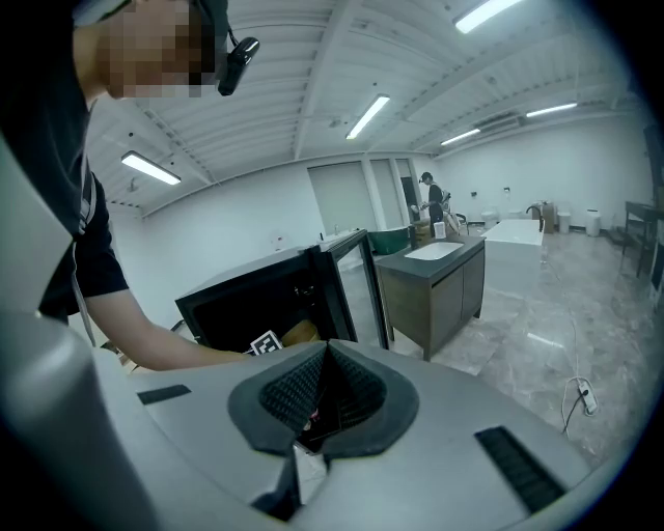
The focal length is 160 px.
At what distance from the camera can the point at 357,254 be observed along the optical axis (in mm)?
628

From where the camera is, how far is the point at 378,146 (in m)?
3.599

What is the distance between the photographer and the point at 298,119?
2.033m

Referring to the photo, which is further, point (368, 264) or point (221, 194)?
point (221, 194)

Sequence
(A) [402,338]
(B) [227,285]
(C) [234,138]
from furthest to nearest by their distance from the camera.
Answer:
(C) [234,138]
(A) [402,338]
(B) [227,285]

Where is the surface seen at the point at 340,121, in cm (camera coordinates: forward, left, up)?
(197.6, -15.2, 221.8)

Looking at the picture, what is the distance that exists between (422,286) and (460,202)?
5.336 metres

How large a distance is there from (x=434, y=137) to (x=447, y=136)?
0.399 meters

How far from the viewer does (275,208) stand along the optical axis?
130.16 inches

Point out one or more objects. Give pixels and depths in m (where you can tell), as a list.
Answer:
- cube [265, 342]: 0.365 m
- container [301, 332]
- grey cabinet [436, 289]: 0.763 m
- fridge [260, 296]: 0.404 m

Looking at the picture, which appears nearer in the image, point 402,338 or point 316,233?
point 402,338

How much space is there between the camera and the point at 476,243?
90.4 cm

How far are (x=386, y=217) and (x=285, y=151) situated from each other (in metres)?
3.098

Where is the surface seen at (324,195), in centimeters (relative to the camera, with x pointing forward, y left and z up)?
(366.2, 16.9, 164.9)

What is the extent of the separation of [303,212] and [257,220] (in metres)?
1.045

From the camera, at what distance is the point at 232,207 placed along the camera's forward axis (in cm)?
301.3

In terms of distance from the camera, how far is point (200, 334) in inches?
12.29

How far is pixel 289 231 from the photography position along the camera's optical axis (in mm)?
3462
